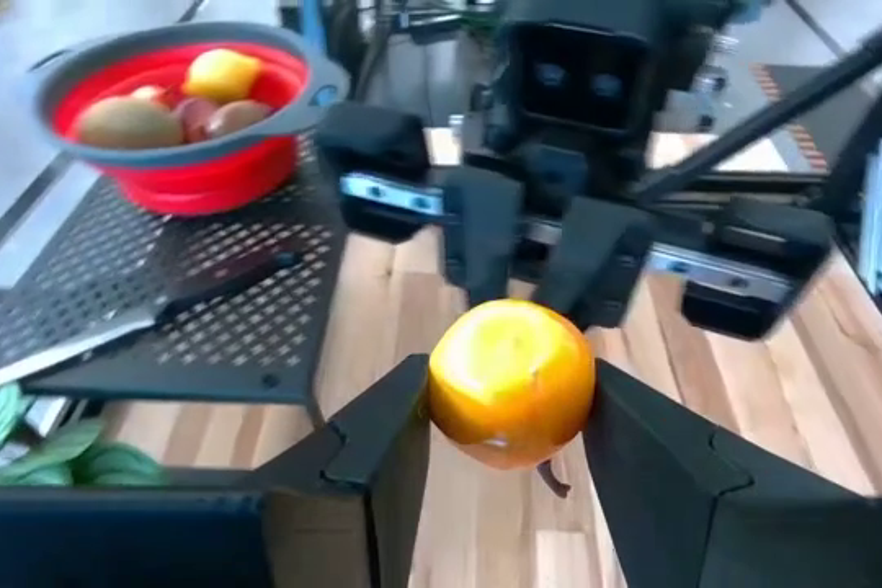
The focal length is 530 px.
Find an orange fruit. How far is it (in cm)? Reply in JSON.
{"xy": [510, 361], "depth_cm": 8.9}
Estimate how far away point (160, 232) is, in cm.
39.4
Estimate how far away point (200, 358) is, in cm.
32.3
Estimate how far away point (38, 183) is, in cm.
220.8
